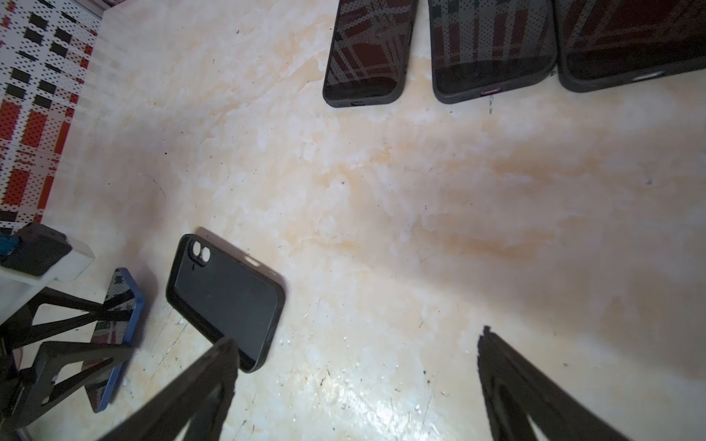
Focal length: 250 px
Query: My fingers vs the black phone case seen at x=207, y=278: how far apart, left to right?
(a) right by 15 centimeters (b) left by 15 centimeters
Result: (b)
Query: If the gripper were to line up with the slim phone seen at x=626, y=42, would it shift left or right?
(a) right (b) left
Result: (a)
Query: What's the approach distance from the fingertips to the black phone case seen at x=207, y=278?
(a) 5 centimeters (b) 14 centimeters (c) 24 centimeters (d) 8 centimeters
Result: (b)
Query: Tell me how much farther the gripper must advance to line up with the slim phone seen at x=626, y=42.
(a) 6 centimeters (b) 10 centimeters
Result: (b)
